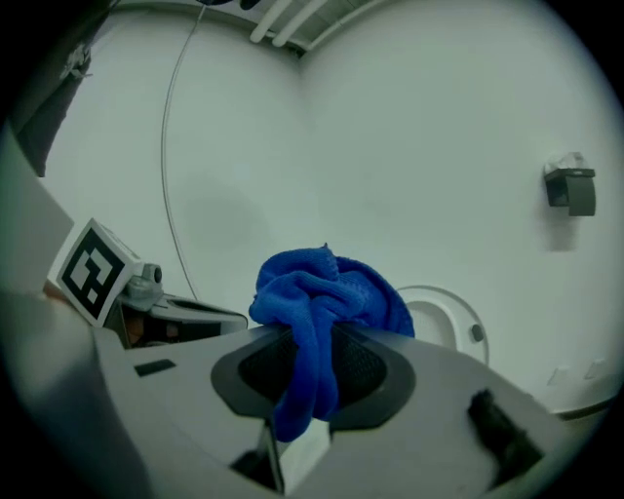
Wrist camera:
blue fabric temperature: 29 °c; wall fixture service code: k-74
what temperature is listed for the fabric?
29 °c
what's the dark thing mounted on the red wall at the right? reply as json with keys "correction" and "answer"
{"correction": "the wall is white, not red", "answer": "a dark holder that looks like a toilet roll holder"}
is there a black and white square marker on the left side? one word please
yes
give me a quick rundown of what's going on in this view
a fisheye view shows a grey gripper with a bunched fabric item at its center, in front of plain pale walls. there's a patterned marker on the left, a dark fixture on the right wall, and a rounded white thing behind the gripper that looks like a toilet. a thin cable or hose runs down the wall and some pipes show at the top.
Compare the depth of the spot at pixel (226,211) and the cloth at (317,302). Which is farther?
the spot at pixel (226,211)
